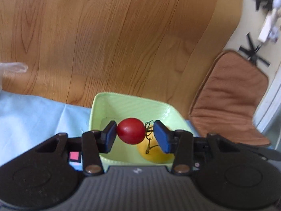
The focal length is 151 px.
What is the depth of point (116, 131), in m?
0.142
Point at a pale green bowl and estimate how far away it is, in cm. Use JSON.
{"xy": [114, 106], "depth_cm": 30.6}
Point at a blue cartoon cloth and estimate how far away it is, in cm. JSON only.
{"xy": [23, 117], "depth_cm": 21.1}
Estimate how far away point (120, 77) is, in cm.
35.4
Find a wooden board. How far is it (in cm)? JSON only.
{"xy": [114, 21], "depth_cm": 27.5}
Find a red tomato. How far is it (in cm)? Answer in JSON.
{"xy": [131, 131], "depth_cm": 13.9}
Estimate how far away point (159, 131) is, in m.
0.126
